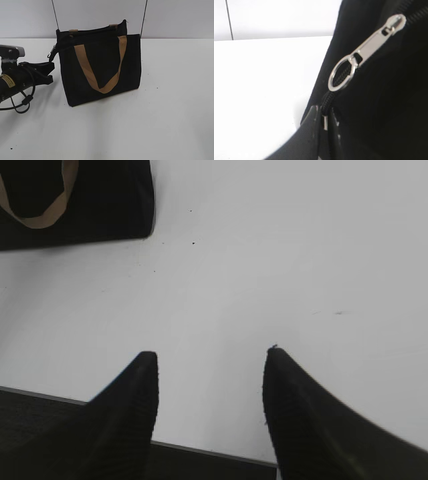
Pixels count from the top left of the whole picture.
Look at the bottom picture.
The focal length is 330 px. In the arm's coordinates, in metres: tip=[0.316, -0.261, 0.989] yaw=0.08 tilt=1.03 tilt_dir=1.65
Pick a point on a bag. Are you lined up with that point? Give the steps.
Bag: pixel (80, 193)
Spot straight below the gripper: (210, 468)
Gap right in the image ≈ -0.149 m
Gap up in the image ≈ 0.289 m
Image right, in the arm's axes = (cos(yaw), sin(yaw)) = (cos(0.08), sin(0.08)) = (0.997, 0.080)
Image up, in the arm's axes = (-sin(yaw), cos(yaw)) = (-0.080, 0.997)
Move = gap right · image right + gap up · image up = -0.149 · (0.997, 0.080) + 0.289 · (-0.080, 0.997) = (-0.172, 0.276) m
Goal = tip + move = (0.316, -0.261) + (-0.172, 0.276) = (0.144, 0.015) m
Distance to move = √((-0.172)² + 0.276²) = 0.325 m
Lined up (within 0.02 m)? 0.325 ≥ 0.02, so no
